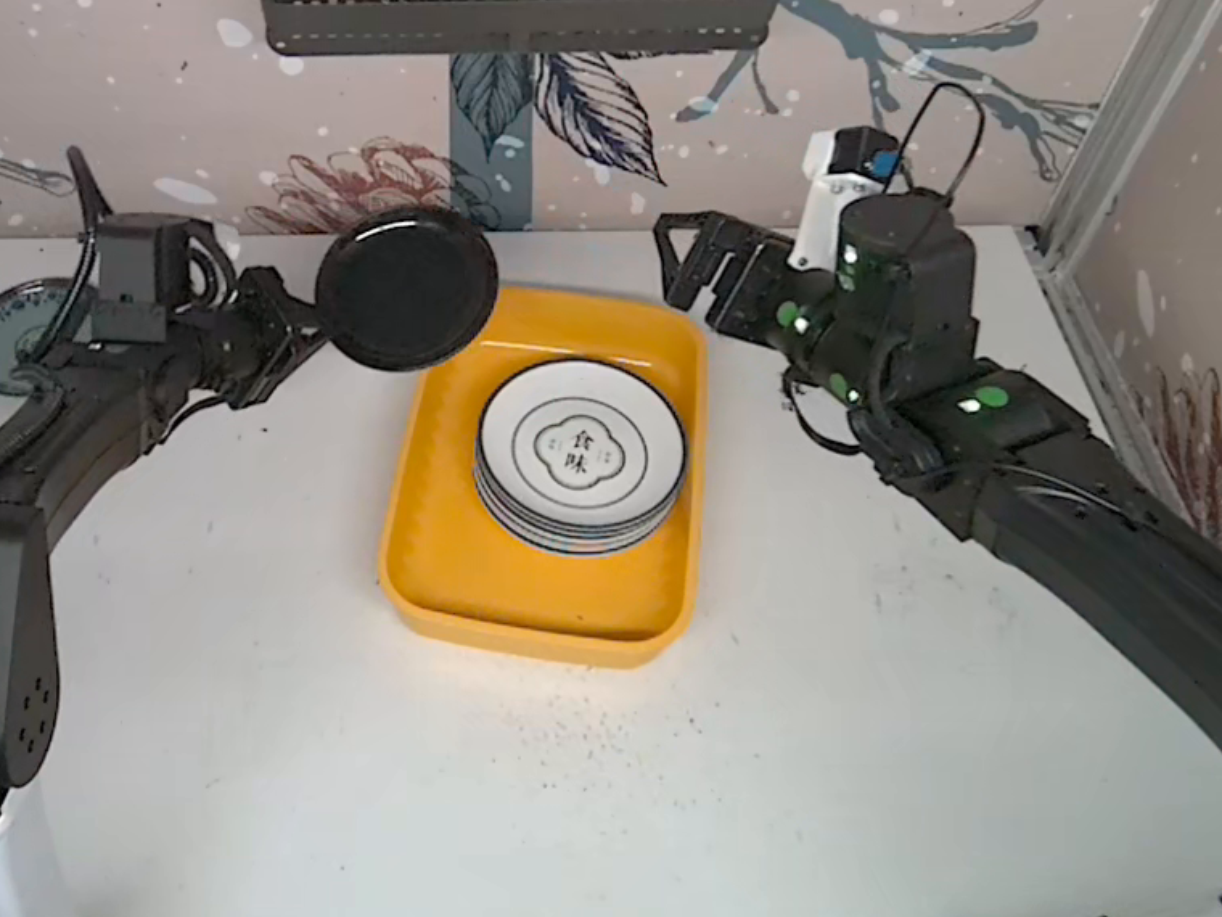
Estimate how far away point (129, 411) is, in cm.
68.8
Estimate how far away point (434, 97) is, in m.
1.147
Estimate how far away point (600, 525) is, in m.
0.949
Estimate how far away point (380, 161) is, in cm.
119.6
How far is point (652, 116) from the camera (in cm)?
116.5
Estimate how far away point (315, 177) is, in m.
1.213
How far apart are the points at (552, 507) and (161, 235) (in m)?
0.400
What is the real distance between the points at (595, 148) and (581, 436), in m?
0.334
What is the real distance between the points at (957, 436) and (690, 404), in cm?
44.8
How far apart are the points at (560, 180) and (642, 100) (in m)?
0.120
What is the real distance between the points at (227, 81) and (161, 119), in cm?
8.3
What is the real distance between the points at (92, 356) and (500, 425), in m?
0.400
